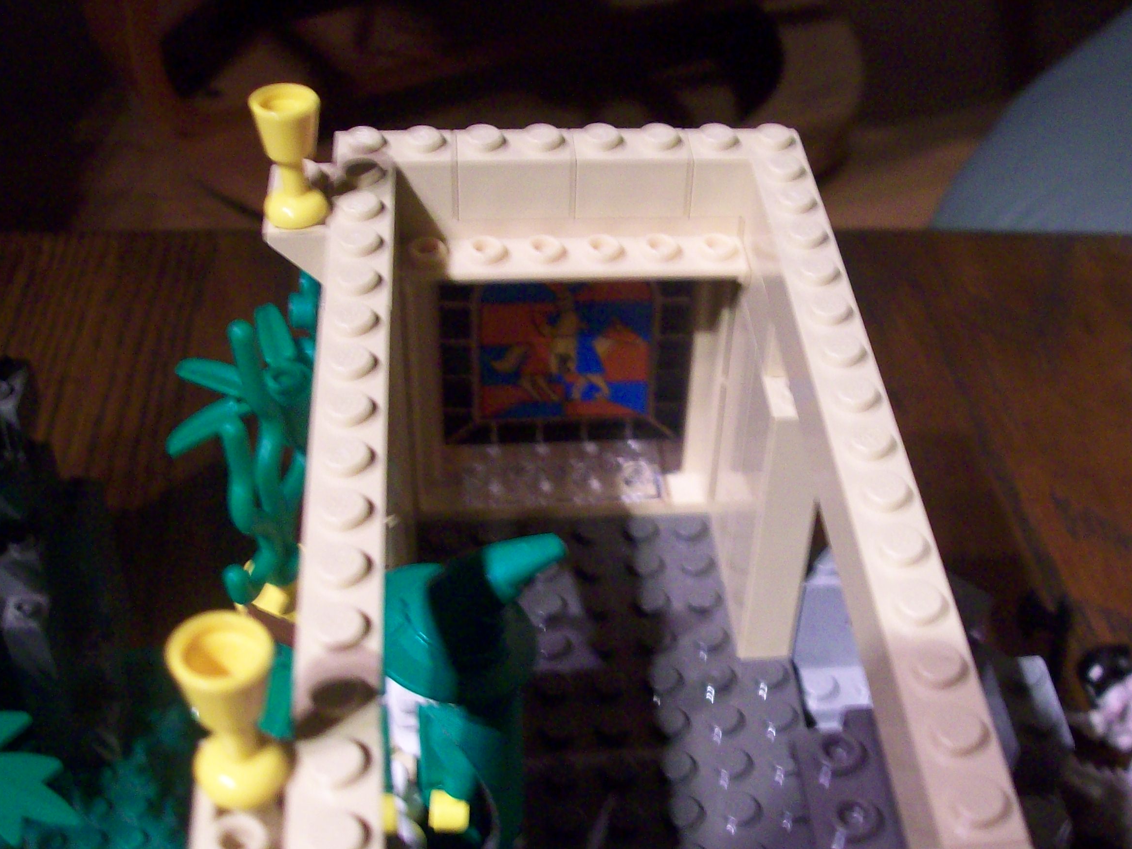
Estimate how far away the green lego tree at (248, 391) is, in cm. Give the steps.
Edge pixels: (263, 306), (240, 605)
Real span ~ 4.5 cm
Span in pixels = sqrt((263 - 240)**2 + (605 - 306)**2) = 300 px
Focal length ~ 1550 px
Distance from the camera = focal length * real span / span in pixels = 1550 * 4.5 / 300 = 23.2 cm
